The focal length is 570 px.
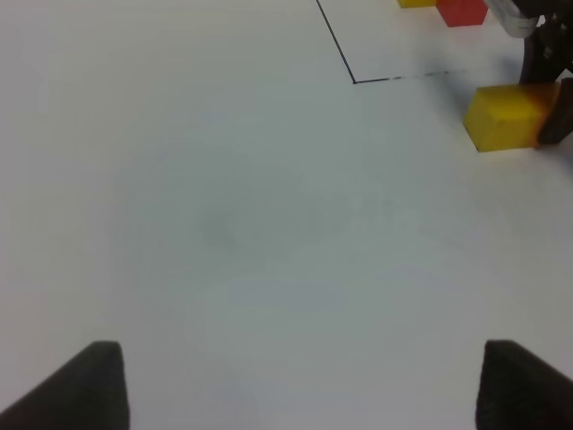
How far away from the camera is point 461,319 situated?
15.44 inches

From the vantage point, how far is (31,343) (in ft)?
1.216

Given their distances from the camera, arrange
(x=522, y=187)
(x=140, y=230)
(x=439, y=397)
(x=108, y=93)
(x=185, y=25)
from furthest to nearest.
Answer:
(x=185, y=25)
(x=108, y=93)
(x=522, y=187)
(x=140, y=230)
(x=439, y=397)

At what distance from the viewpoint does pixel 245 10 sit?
59.0 centimetres

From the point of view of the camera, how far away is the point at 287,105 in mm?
511

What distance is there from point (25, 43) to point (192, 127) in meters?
0.197

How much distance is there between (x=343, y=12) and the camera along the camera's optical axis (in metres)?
0.594

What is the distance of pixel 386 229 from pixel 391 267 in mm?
34

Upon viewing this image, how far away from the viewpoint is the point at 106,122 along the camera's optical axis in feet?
1.606

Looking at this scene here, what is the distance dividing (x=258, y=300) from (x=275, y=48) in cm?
27.5

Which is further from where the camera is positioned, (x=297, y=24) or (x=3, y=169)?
(x=297, y=24)

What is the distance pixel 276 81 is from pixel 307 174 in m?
0.114

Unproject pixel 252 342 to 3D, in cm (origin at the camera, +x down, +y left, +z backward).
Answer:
(8.4, 2.2, -37.7)

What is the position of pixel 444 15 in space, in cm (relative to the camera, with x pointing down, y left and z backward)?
(-20.7, -16.4, -59.4)

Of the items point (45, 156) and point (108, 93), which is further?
point (108, 93)

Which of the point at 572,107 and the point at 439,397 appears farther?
the point at 572,107

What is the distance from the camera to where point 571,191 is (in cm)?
46.2

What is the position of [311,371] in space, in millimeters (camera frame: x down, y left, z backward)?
(101, -16, -367)

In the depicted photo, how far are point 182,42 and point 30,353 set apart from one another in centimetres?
32.5

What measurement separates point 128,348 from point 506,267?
0.271 m

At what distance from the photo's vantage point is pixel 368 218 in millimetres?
440

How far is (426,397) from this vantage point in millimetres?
359

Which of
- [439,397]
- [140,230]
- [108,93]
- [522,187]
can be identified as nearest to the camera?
[439,397]
